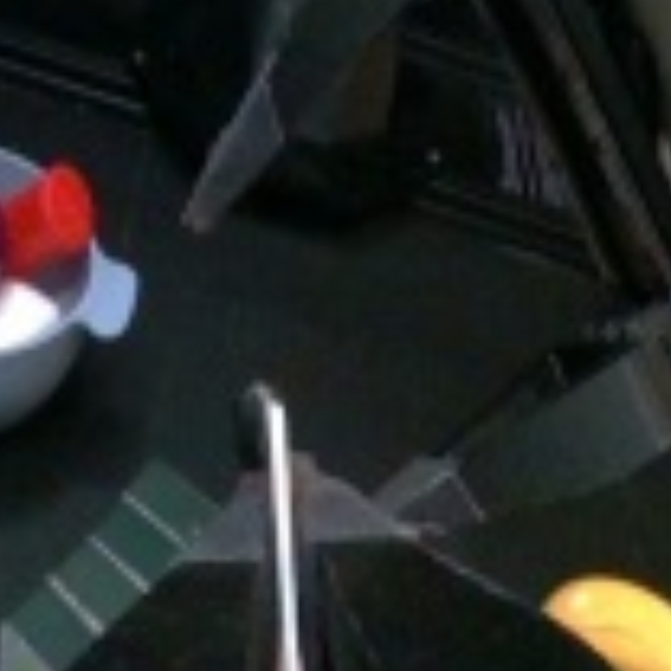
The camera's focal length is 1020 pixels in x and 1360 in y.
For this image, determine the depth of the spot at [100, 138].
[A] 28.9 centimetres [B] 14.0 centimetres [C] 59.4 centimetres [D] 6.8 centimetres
C
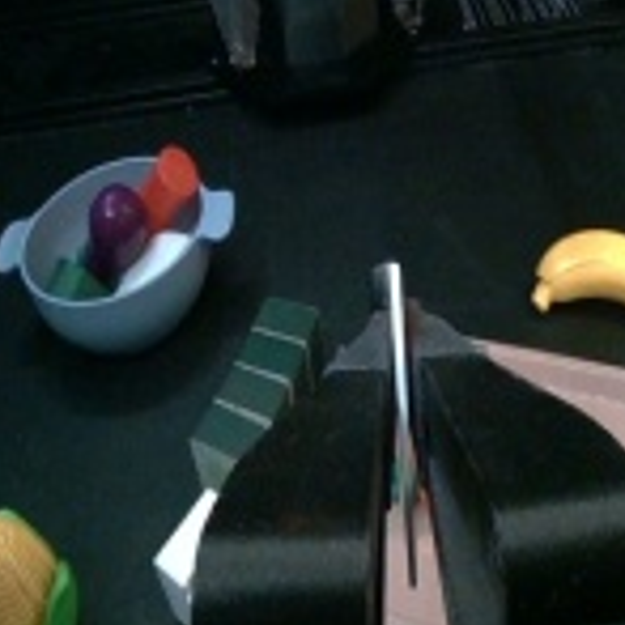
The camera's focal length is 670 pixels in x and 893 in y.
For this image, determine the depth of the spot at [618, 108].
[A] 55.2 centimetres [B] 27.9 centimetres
A
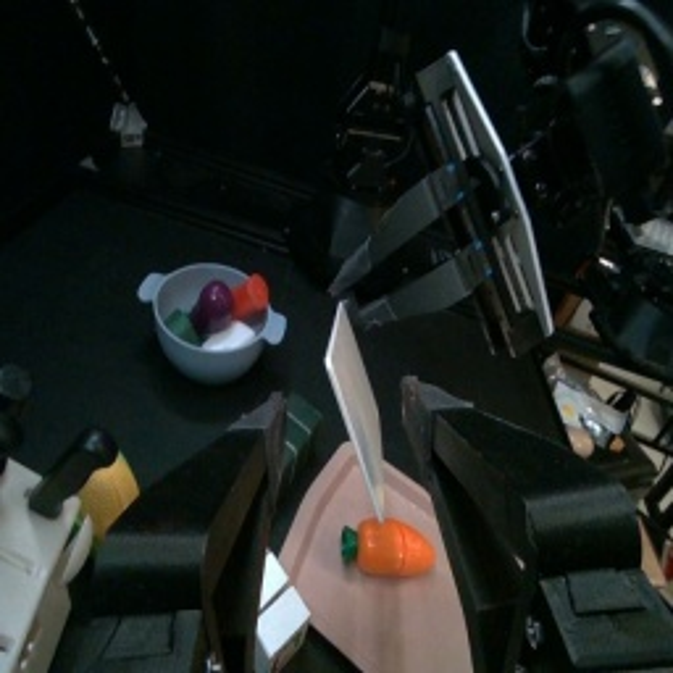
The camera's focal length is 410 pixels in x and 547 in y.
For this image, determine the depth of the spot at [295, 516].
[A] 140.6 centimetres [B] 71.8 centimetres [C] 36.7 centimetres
C
